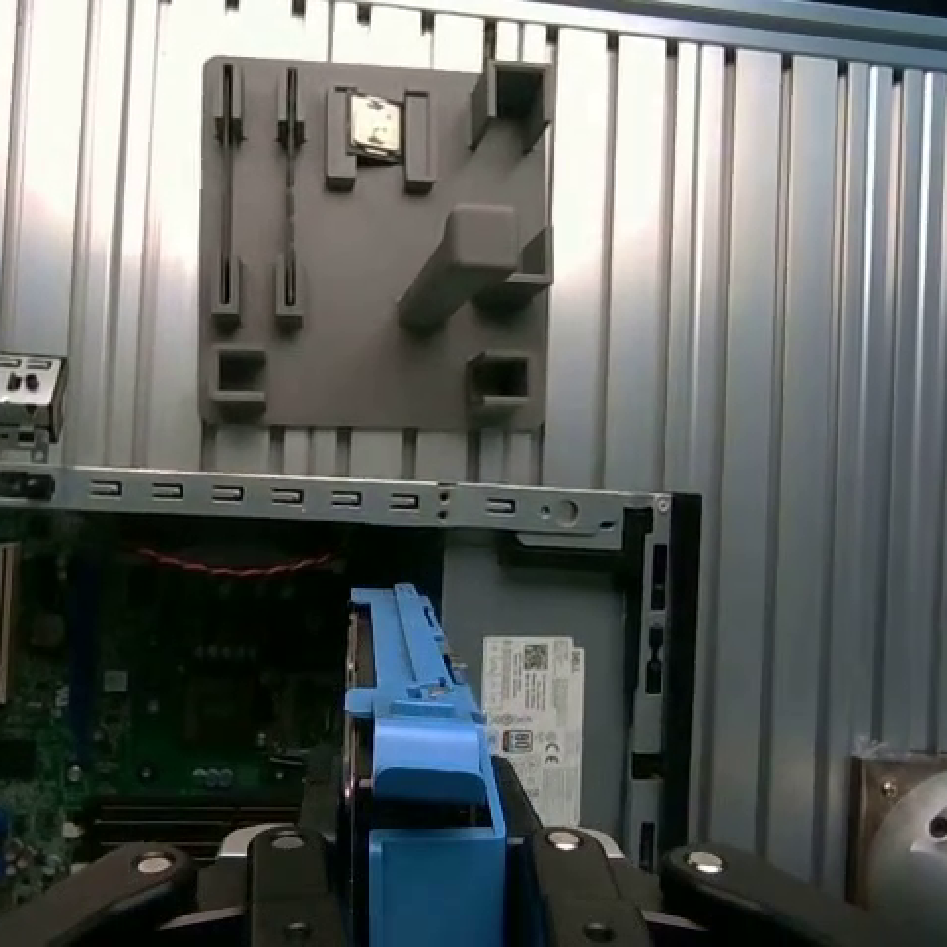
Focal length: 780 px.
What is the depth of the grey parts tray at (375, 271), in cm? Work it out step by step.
Actual size: about 21.6 cm
Opposite edges: (374, 426), (377, 67)
Apparent size = sqrt((377 - 374)^2 + (426 - 67)^2) = 359 px
Distance = focal length * actual size / apparent size = 780 * 21.6 / 359 = 46.9 cm
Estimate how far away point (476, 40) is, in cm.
48.4
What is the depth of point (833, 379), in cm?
50.8
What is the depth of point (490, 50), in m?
0.49
